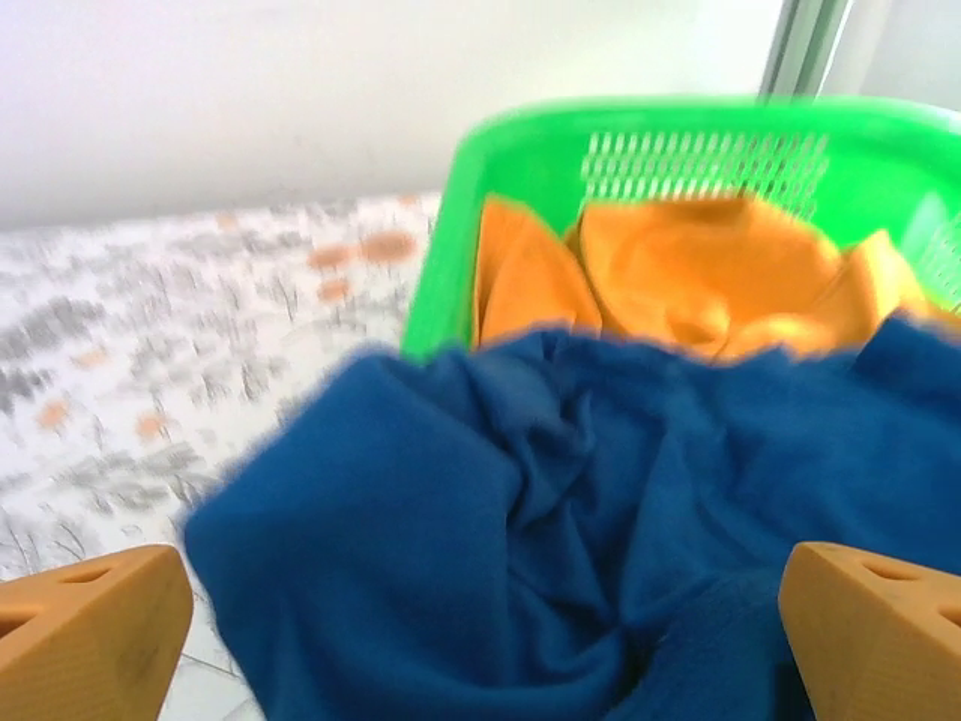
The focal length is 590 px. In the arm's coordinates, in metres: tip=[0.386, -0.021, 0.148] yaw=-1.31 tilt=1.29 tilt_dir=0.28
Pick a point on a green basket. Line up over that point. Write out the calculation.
Green basket: pixel (646, 119)
Going straight down, the gripper lands at: (494, 657)
Offset right in the image: about 0.088 m
Offset up in the image: about 0.287 m
Image right, in the arm's axes = (cos(yaw), sin(yaw)) = (cos(-1.31), sin(-1.31)) = (0.258, -0.966)
Image up, in the arm's axes = (-sin(yaw), cos(yaw)) = (0.966, 0.258)
Move = offset right * image right + offset up * image up = 0.088 * (0.258, -0.966) + 0.287 * (0.966, 0.258) = (0.300, -0.011) m
New position = tip + move = (0.386, -0.021) + (0.300, -0.011) = (0.686, -0.032) m
Distance to move = sqrt(0.300^2 + (-0.011)^2) = 0.300 m
Lined up already (within 0.02 m)? 0.300 >= 0.02, so no
